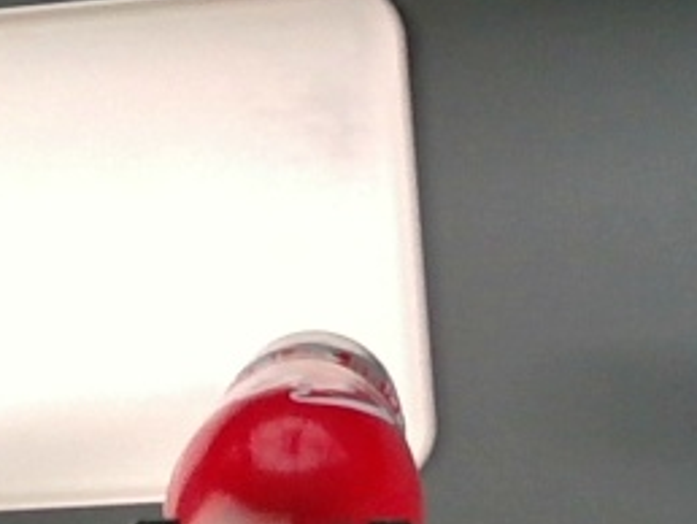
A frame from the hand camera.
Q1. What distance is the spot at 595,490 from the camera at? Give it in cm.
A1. Maybe 55.3 cm.

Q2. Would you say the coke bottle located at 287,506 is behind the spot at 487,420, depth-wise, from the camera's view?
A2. nope

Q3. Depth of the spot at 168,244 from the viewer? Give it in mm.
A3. Its depth is about 549 mm.

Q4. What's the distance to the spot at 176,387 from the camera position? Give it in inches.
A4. It's 21.9 in away.

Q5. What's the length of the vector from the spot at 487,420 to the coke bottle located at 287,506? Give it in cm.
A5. My estimate is 38.6 cm.

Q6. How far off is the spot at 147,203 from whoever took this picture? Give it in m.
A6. Close to 0.548 m.

